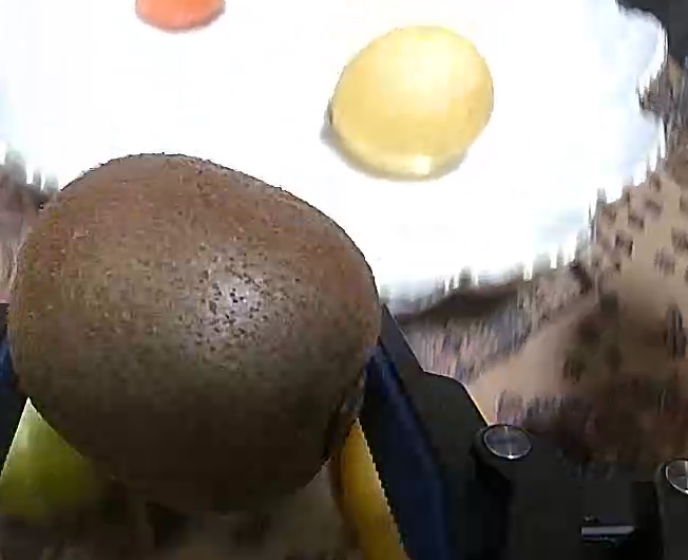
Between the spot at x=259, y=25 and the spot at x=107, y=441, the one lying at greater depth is the spot at x=259, y=25.
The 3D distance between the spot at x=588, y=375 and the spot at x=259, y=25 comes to 21.0 cm.
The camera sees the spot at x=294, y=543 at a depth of 19.2 cm.
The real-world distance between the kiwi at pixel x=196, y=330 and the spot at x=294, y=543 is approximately 13.1 cm.
